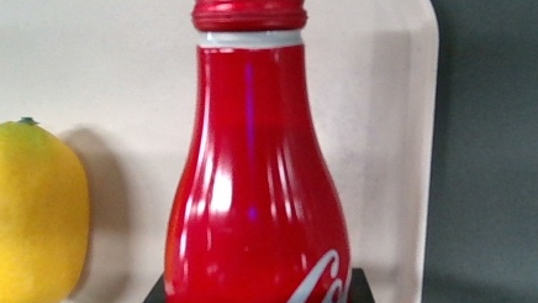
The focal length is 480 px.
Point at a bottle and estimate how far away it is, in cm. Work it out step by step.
Pixel: (256, 250)
Endpoints: (178, 187), (333, 187)
Size in the image = 333 − 178 = 155 px
True size ≈ 4.0 cm
Distance = focal length × true size ÷ size in the image = 480 × 4.0 ÷ 155 = 12.4 cm
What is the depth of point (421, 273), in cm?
18.8
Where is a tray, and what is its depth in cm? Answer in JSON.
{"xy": [78, 43], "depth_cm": 22.4}
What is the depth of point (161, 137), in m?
0.214
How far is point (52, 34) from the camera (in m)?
0.227
